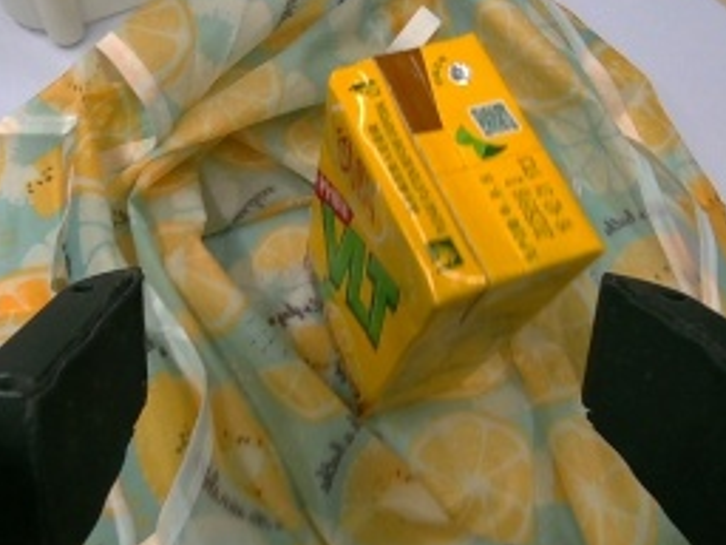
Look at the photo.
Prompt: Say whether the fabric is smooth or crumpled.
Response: crumpled

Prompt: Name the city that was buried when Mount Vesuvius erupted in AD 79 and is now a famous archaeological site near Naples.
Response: Pompeii was buried by the eruption of Mount Vesuvius in AD 79.

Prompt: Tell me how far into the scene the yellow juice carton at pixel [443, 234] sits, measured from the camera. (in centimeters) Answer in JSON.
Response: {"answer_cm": 13.0}

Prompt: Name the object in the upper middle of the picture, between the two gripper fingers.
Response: a yellow drink carton

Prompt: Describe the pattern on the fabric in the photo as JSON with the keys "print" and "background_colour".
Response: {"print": "lemons", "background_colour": "light blue-green"}

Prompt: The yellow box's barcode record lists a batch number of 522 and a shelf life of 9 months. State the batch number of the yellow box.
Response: 522

